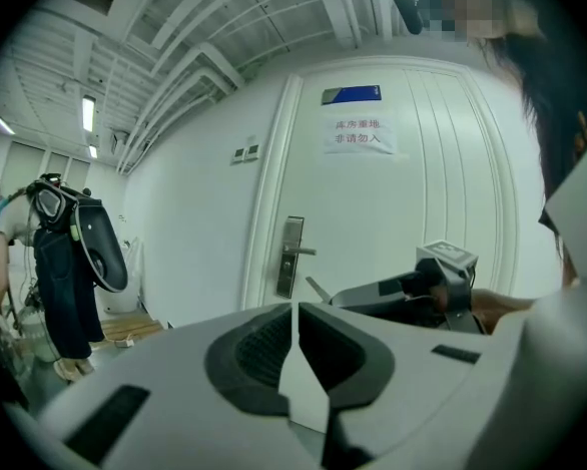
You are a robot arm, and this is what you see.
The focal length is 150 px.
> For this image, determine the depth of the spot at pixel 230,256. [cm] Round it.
73
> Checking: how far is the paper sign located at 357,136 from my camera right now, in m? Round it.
0.50
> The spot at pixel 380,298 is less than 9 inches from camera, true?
Yes
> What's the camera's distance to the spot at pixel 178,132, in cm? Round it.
132
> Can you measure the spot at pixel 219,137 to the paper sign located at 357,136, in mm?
910
